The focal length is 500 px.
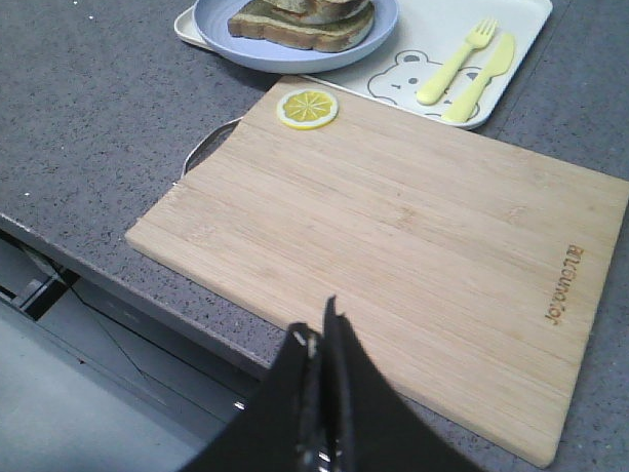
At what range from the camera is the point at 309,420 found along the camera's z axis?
77mm

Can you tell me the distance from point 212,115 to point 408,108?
0.637ft

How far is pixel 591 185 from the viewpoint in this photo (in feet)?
1.325

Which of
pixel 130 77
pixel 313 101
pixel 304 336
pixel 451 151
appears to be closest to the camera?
pixel 304 336

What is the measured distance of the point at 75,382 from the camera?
1.181m

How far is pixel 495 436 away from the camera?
11.79 inches

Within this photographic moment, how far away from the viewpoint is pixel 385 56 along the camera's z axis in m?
0.543

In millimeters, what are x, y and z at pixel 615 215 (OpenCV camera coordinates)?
(226, -15, 385)

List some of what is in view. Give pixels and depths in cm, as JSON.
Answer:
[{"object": "cutting board", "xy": [397, 234], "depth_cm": 38.4}]

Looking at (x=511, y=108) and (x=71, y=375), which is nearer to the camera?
(x=511, y=108)

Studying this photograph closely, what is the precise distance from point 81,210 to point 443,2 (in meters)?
0.469

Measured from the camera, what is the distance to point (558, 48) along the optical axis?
54.4 centimetres

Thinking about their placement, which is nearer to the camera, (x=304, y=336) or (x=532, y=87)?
(x=304, y=336)

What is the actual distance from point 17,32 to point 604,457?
2.359 feet

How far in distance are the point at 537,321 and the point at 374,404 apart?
29.3 centimetres

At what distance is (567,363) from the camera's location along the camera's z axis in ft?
1.046

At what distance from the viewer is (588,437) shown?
1.011 ft

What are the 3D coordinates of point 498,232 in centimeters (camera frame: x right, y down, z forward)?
(13.7, -0.3, 38.1)
